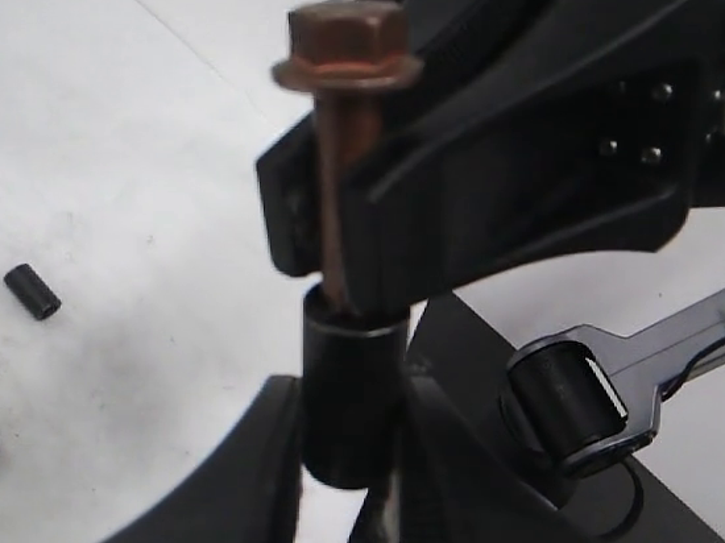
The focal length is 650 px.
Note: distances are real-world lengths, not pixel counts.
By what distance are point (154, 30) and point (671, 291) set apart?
0.635 m

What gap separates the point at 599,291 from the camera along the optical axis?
2.426 feet

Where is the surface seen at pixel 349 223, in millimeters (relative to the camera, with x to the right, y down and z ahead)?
(-2, -6, 85)

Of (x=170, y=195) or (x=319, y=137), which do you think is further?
(x=170, y=195)

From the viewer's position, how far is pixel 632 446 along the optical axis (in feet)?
1.536

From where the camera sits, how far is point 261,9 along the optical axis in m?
0.697

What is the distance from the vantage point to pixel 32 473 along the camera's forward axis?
0.349 m

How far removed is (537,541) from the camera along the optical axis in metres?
0.070

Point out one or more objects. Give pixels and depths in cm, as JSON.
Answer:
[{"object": "black sleeve", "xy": [349, 402], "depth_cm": 10.5}, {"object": "bolt", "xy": [340, 173], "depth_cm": 8.6}]

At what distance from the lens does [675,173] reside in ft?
0.376

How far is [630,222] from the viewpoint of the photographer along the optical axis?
11.5cm

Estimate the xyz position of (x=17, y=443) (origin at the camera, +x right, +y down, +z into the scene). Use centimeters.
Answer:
(-18.6, 9.3, 35.3)

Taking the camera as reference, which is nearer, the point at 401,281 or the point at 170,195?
the point at 401,281

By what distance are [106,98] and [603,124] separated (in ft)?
1.851

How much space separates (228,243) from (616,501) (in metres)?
0.492

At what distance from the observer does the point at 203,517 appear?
0.072 m

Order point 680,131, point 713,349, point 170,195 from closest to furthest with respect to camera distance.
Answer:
point 680,131, point 713,349, point 170,195

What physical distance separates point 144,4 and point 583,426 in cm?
63.9
